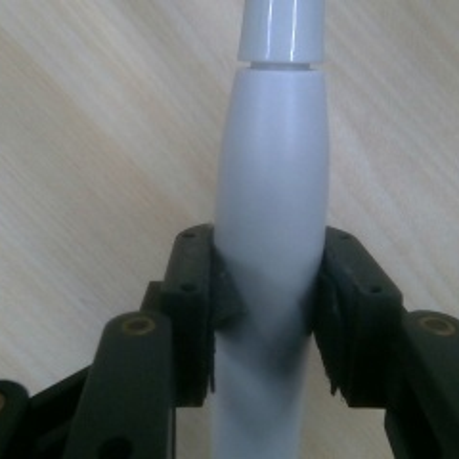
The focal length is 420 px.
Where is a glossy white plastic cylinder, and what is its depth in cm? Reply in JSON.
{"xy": [272, 167], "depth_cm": 8.0}
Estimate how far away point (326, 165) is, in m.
0.09
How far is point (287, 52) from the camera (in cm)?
7.6
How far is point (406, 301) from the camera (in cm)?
14.7
